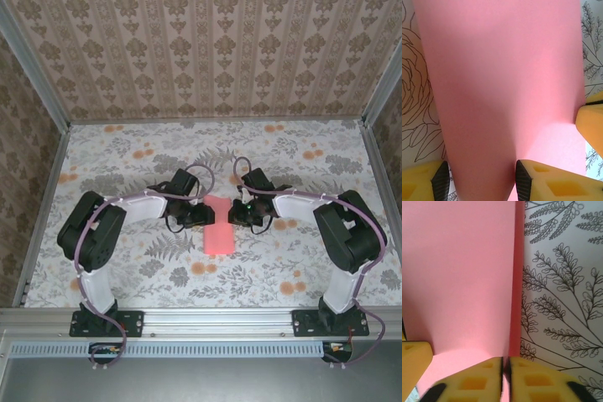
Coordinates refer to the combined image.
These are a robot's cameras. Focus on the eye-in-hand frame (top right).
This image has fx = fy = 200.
lateral and vertical TCP move to the paper at 502,75 = right 0.9 centimetres; up 4.2 centimetres
the paper at 502,75 forward offset from the gripper tips along the approach axis = 1.2 centimetres
